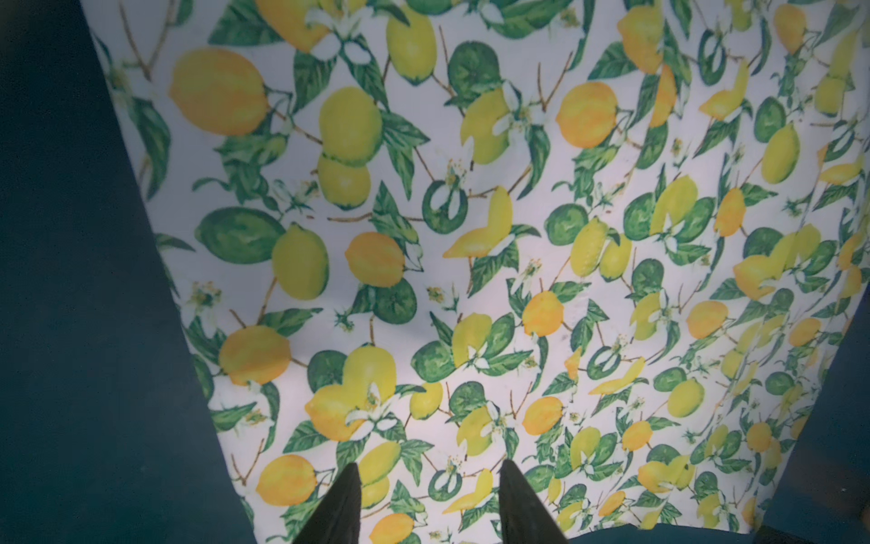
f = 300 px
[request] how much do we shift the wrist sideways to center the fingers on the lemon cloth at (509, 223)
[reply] 3.5 centimeters right to line up with the lemon cloth at (509, 223).
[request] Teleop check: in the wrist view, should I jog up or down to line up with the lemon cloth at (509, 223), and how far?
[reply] Shift 4.6 centimeters up to line up.
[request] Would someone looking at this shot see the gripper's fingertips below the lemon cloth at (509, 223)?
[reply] Yes.
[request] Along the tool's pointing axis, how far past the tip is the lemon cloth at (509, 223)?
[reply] Still 7.2 centimeters.
